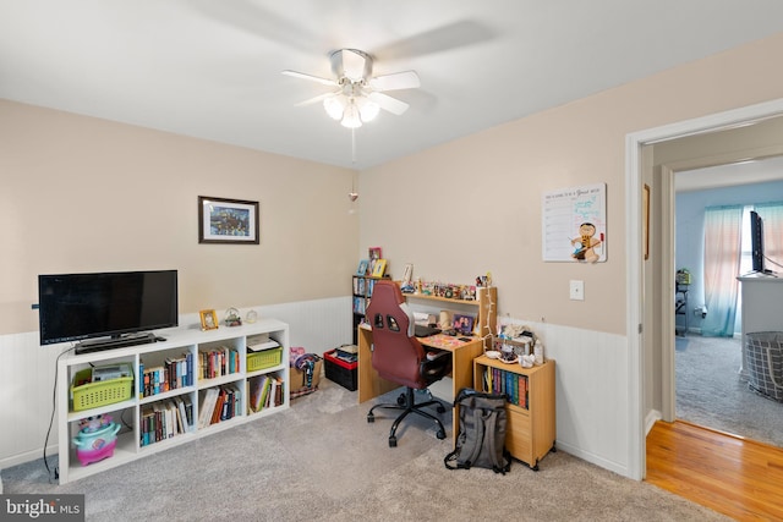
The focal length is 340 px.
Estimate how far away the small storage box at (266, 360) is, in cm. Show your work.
Opposite edges: (246, 362), (282, 356)
True size ≈ 32.0 cm
Size in the image = √((282 − 246)² + (362 − 356)²) = 36 px
Depth = focal length × true size / size in the image = 340 × 32.0 / 36 = 302.2 cm
